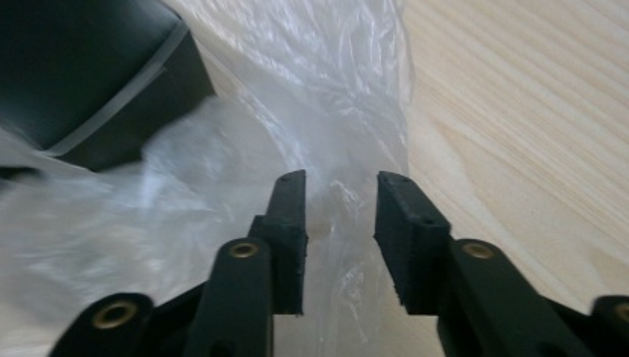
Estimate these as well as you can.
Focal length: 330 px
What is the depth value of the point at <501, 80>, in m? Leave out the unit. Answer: 0.155
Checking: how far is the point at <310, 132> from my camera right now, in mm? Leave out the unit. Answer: 125
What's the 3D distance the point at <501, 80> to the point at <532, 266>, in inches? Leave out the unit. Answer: 3.4
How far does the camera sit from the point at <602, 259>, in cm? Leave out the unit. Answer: 14.3
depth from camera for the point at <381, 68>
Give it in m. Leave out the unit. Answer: 0.143
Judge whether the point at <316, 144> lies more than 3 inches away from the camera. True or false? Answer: true
